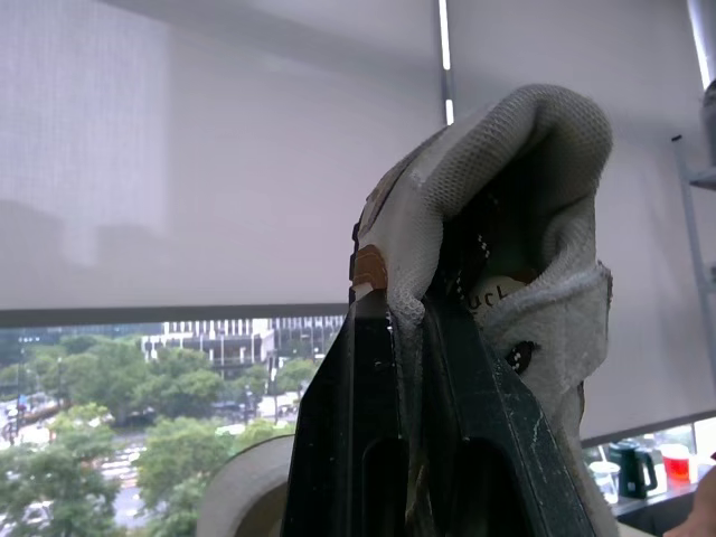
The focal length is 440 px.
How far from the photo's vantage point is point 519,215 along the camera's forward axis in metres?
0.10

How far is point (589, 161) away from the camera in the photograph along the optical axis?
83 mm

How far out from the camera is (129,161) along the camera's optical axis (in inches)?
34.44

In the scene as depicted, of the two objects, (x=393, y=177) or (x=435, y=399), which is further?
(x=393, y=177)

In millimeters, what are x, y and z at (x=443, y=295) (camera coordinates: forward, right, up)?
(87, 16, -5)

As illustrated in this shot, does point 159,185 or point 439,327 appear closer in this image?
point 439,327

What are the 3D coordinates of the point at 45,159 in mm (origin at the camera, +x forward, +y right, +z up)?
(802, -587, 203)

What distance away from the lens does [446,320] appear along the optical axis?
78mm

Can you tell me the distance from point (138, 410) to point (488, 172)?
0.95 meters

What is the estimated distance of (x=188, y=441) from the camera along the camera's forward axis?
0.89 m

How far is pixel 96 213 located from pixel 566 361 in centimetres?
93.9

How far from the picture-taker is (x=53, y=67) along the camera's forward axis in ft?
2.71

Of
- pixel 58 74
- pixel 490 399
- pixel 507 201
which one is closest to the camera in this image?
pixel 490 399

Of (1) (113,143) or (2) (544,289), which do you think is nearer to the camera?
(2) (544,289)

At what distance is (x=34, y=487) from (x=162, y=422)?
0.733 ft

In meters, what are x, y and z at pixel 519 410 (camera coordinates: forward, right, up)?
(0.064, 0.023, -0.020)

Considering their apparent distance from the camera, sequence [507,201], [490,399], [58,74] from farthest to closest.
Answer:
[58,74], [507,201], [490,399]

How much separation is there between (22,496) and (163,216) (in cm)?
55.3

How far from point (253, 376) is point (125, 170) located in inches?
19.63

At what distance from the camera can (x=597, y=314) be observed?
8.6cm

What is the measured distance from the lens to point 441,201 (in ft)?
0.28

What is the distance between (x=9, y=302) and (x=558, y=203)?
3.085ft

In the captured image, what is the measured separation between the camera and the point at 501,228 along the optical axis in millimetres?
99
